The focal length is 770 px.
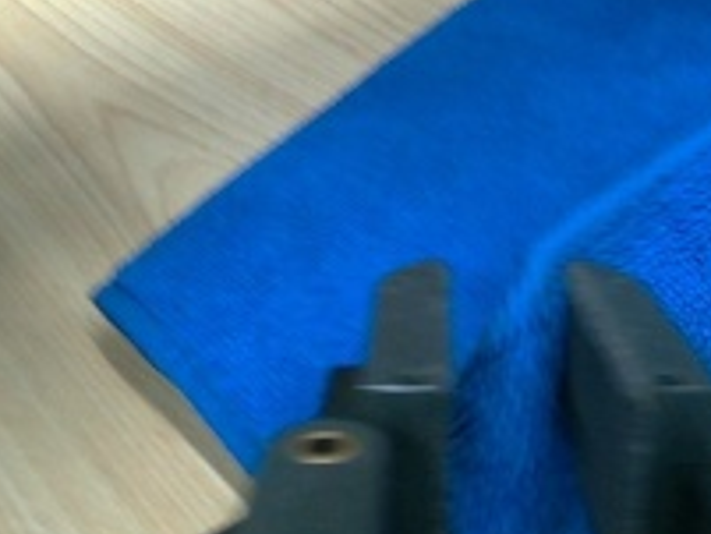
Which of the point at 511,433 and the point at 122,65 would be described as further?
the point at 122,65

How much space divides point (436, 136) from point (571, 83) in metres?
0.037

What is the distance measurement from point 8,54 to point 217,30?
60 mm

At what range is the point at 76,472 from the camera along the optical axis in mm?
150

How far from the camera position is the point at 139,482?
0.482 feet

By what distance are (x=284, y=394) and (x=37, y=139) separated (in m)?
0.111

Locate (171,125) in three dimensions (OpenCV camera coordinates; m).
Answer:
(-0.046, -0.036, 0.202)

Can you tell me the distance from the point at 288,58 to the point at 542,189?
8.3cm

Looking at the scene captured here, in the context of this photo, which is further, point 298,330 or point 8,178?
point 8,178

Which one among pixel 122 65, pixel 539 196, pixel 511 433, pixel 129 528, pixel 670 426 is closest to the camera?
pixel 670 426

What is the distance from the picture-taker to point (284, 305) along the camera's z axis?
0.506 feet

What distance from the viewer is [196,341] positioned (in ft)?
0.504

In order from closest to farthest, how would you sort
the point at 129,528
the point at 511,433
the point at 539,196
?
the point at 511,433 < the point at 129,528 < the point at 539,196

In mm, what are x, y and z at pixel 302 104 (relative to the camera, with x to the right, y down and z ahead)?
(-13, -42, 199)

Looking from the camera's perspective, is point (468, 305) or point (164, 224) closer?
point (468, 305)

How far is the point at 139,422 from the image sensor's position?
0.154 metres

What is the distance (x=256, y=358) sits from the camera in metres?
0.146

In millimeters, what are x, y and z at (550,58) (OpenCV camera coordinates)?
(49, -53, 190)

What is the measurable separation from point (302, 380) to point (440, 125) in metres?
0.074

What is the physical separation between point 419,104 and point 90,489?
11.1 centimetres

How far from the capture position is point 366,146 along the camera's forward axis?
0.180 metres

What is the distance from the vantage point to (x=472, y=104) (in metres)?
0.184

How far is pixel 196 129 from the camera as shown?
200 millimetres
